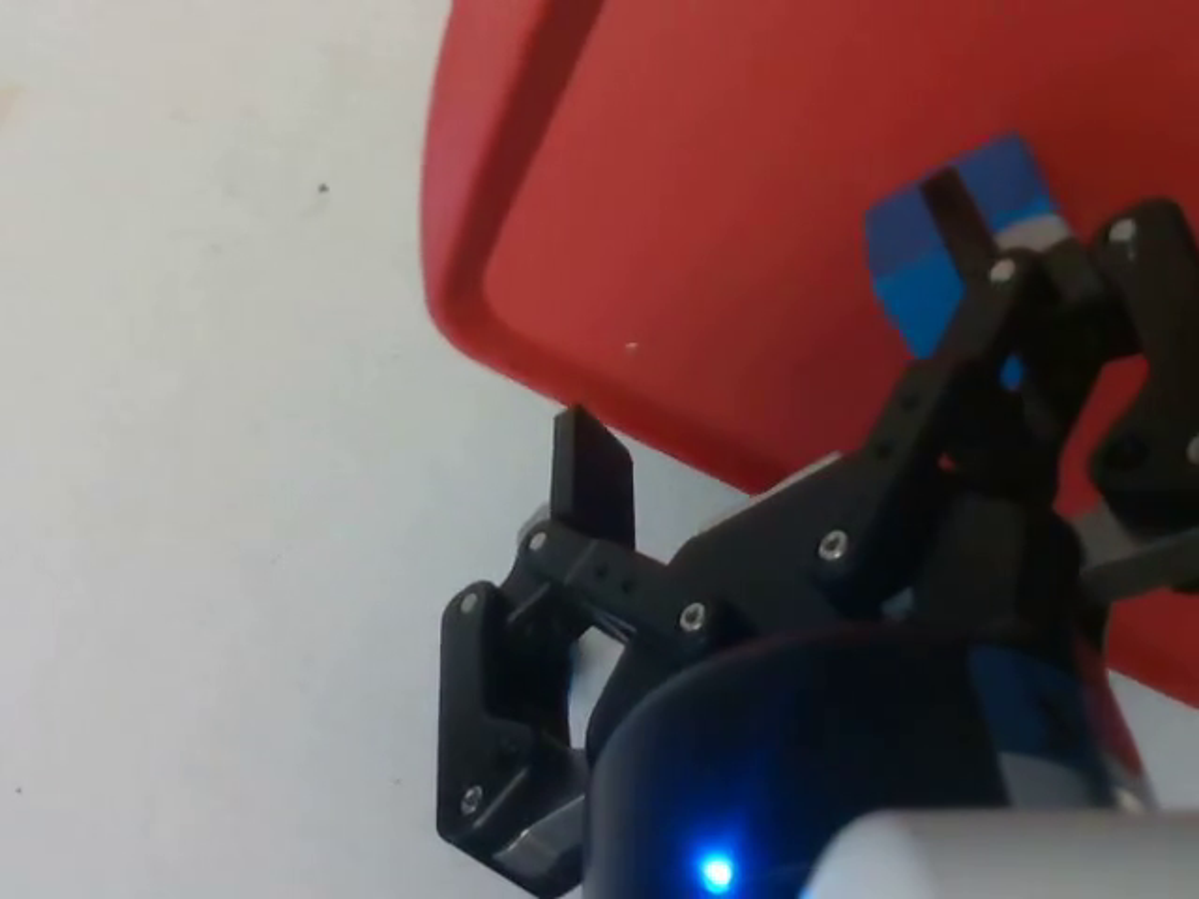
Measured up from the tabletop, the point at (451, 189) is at 0.024 metres.
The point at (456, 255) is 0.017 metres above the tabletop.
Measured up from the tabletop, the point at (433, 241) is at 0.022 metres.
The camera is 0.342 metres above the tabletop.
